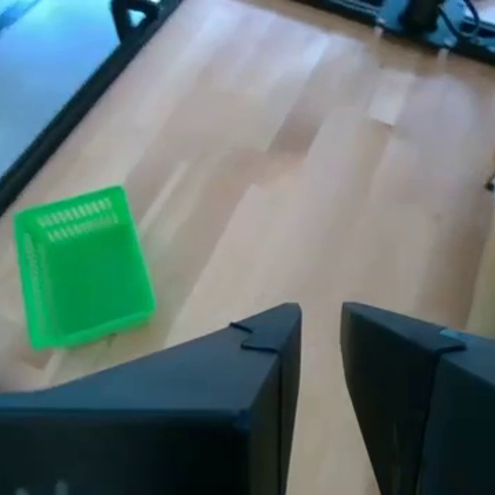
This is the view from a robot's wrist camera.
In the left-right direction, how far is the green basket located at 88,290 from the fingers? Measure in centimetres.
21.4cm to the left.
tcp to the green basket located at 88,290 along the approach axis, how far
Measure in centimetres.
32.9cm.
